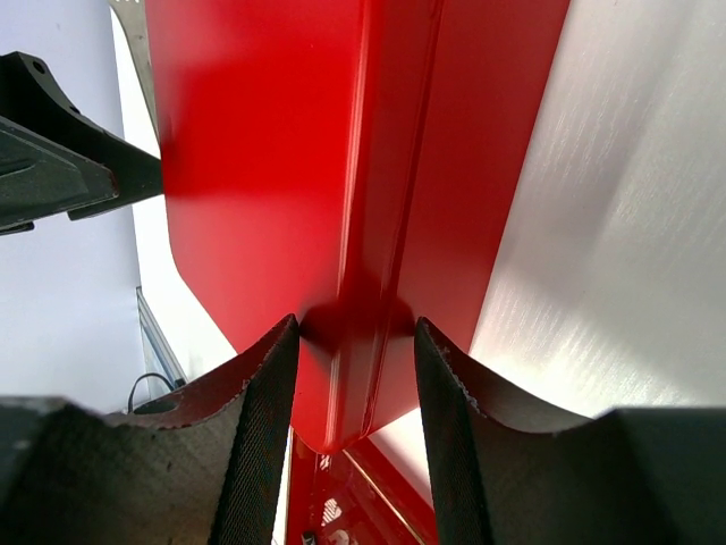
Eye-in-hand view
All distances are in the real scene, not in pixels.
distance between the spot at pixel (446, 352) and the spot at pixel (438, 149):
5.2 cm
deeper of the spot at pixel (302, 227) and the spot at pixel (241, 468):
The spot at pixel (302, 227)
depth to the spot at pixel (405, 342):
14.5 cm
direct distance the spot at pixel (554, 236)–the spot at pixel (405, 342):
5.9 cm
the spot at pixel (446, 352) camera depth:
10.8 cm
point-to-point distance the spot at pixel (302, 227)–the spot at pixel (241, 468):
7.3 cm
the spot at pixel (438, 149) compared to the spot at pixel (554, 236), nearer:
The spot at pixel (438, 149)
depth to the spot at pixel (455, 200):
12.8 cm
